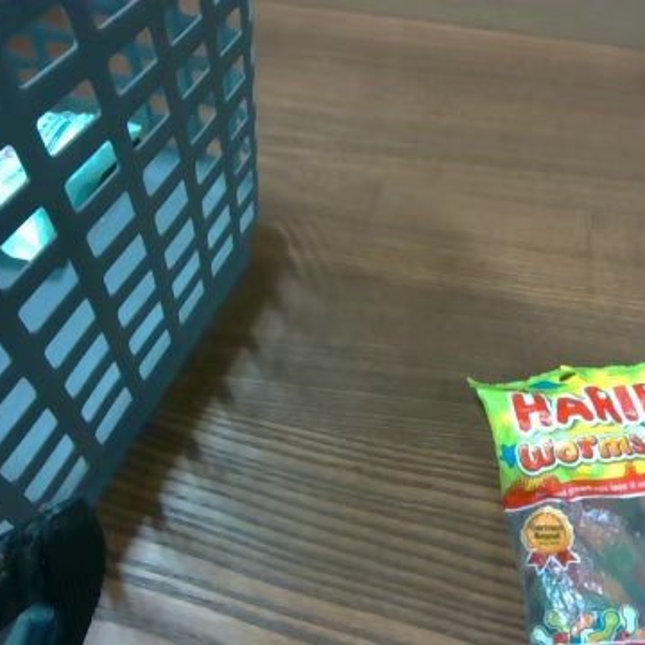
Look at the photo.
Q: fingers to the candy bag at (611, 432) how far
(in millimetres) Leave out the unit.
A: 221
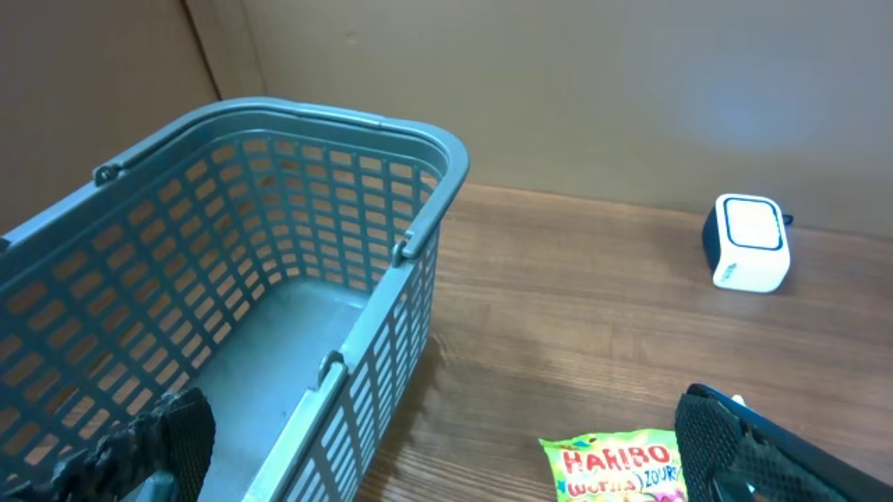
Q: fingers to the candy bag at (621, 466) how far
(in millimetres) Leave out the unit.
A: 417
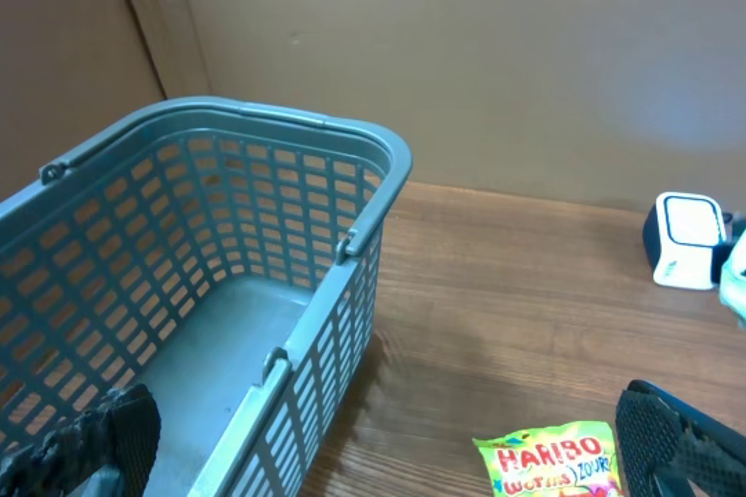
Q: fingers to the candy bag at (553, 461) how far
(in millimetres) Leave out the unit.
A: 414
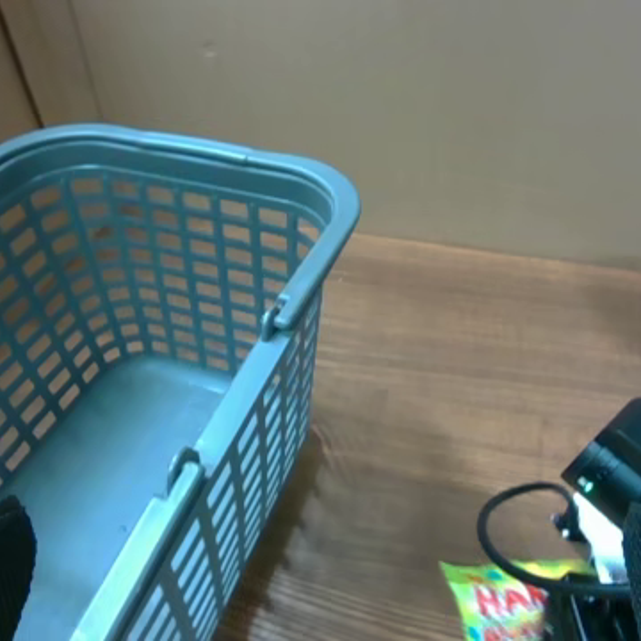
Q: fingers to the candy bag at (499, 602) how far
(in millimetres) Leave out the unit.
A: 433
